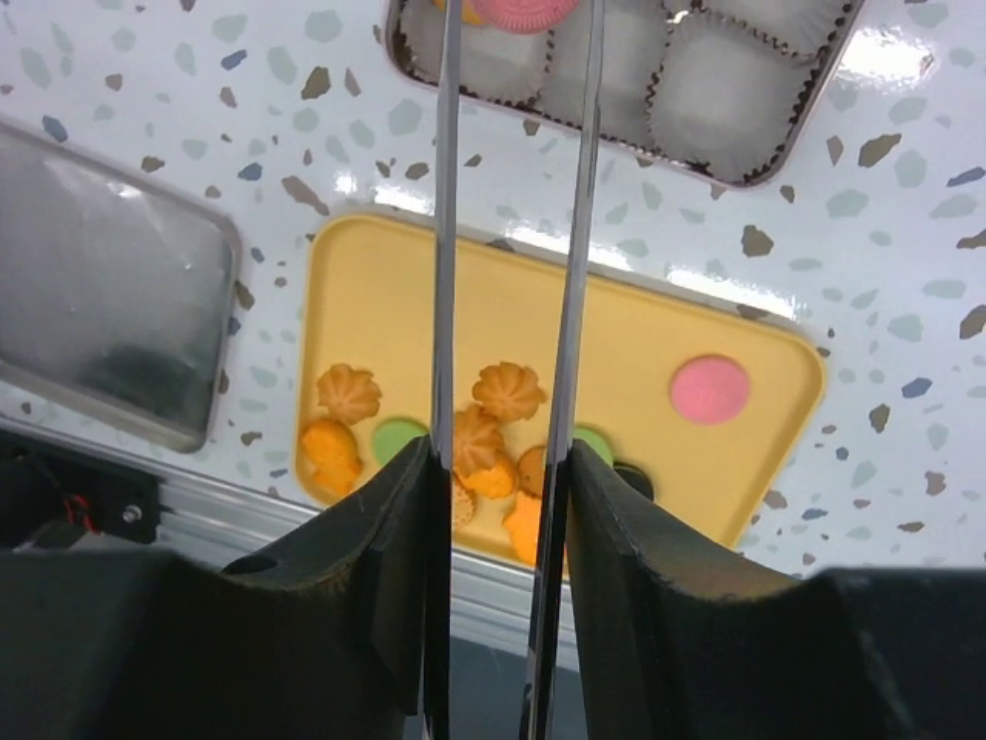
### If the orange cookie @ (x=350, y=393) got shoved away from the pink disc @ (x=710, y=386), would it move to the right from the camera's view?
no

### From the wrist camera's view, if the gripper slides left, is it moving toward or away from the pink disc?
away from

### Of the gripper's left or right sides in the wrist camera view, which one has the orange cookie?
left

